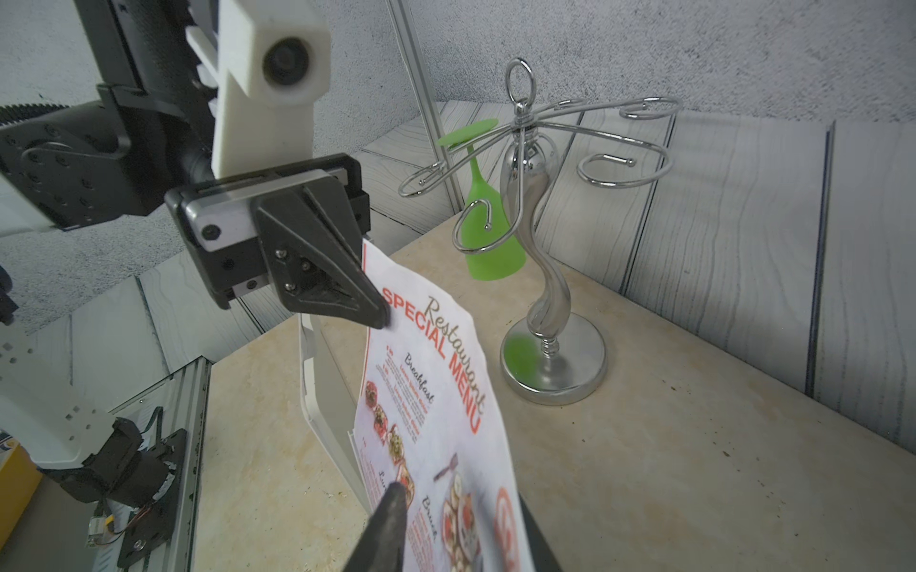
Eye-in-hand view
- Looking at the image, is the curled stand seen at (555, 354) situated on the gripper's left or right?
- Right
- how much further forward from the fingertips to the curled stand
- 305 mm
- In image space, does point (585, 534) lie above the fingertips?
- No
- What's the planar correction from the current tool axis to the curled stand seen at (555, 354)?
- Right: 139 mm and down: 168 mm
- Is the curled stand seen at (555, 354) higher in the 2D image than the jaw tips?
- Yes
